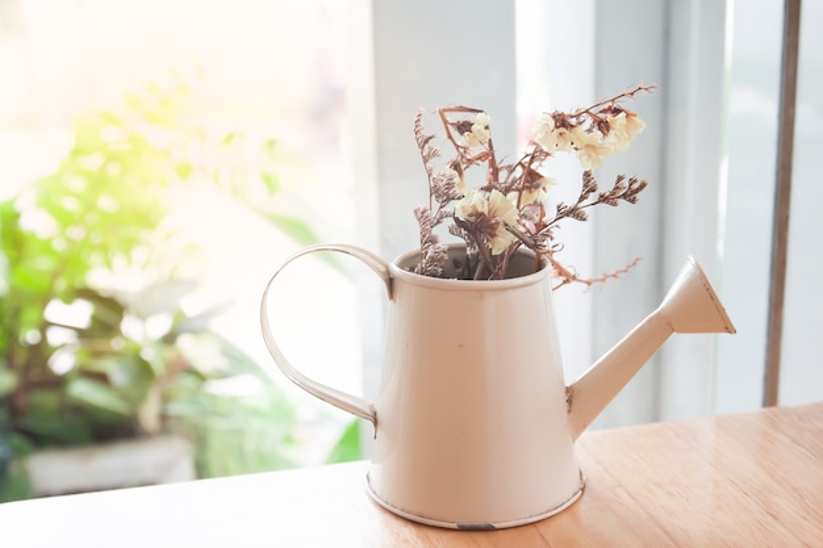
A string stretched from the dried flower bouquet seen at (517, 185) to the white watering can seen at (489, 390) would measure 86 mm.
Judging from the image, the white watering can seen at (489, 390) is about 178 mm long.
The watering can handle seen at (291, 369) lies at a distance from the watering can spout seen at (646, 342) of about 152 mm.
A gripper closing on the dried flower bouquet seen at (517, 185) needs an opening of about 100 mm.
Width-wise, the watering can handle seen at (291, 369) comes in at 57 mm.
